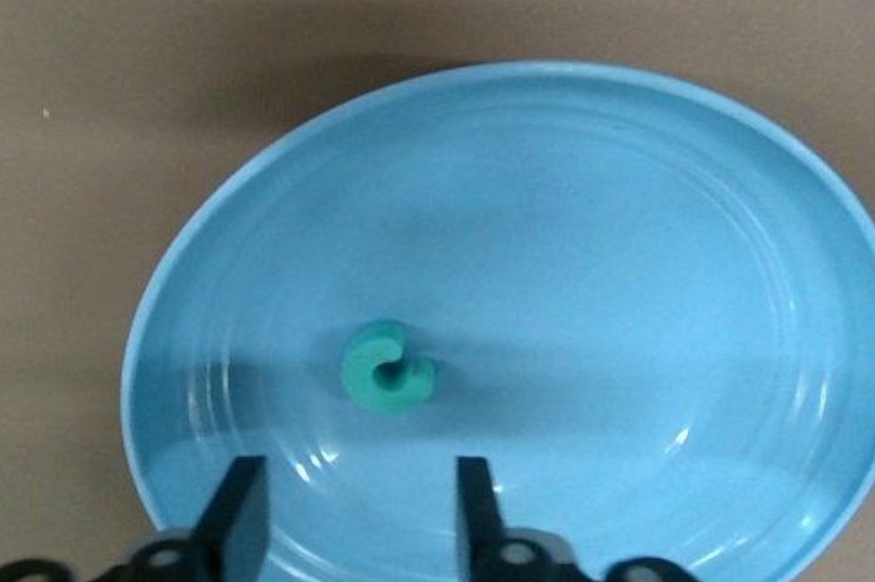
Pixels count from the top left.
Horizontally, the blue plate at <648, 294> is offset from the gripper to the right.
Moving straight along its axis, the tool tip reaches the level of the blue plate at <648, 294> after 2.5 cm.
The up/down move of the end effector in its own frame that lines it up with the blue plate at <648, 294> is 4.3 cm up.
